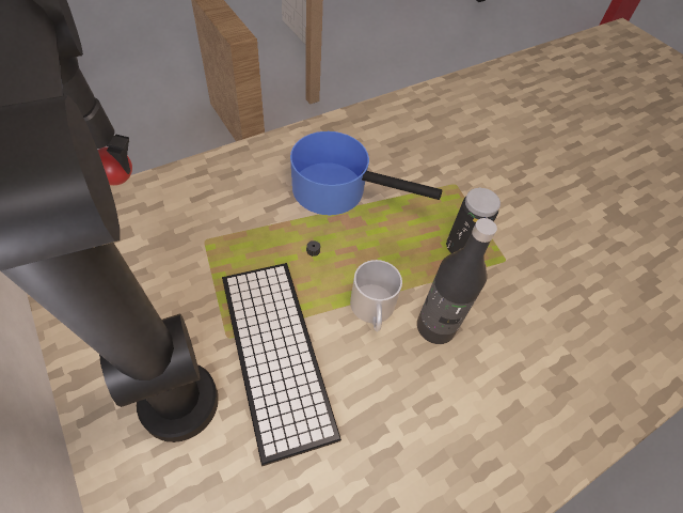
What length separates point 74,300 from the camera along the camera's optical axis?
14.18 inches

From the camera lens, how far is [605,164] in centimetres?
120.8

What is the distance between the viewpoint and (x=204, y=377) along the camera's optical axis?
776mm

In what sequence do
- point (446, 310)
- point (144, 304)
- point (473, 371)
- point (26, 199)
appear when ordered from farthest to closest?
1. point (473, 371)
2. point (446, 310)
3. point (144, 304)
4. point (26, 199)

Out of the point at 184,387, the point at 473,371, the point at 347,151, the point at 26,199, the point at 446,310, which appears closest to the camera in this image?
the point at 26,199

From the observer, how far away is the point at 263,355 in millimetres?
824

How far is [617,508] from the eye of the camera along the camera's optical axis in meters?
1.438

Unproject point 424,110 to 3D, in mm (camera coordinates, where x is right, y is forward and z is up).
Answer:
(226, 1285, 398)

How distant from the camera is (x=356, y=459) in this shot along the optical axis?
29.59 inches

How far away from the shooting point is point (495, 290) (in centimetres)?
95.8

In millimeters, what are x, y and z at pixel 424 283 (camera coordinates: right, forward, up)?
(168, 955, -55)

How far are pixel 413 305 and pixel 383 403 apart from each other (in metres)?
0.207

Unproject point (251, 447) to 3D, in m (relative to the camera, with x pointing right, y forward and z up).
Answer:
(-0.144, 0.751, -0.304)

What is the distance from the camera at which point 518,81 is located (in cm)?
139.6

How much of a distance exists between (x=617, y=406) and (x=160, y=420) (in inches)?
30.54

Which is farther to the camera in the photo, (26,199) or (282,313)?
(282,313)

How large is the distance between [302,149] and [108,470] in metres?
0.718

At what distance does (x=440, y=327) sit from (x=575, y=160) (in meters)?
0.680

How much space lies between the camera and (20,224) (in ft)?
0.850

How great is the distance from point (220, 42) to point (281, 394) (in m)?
1.578

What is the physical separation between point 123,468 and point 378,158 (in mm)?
833

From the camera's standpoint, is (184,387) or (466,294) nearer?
(184,387)

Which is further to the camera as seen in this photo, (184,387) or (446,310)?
(446,310)
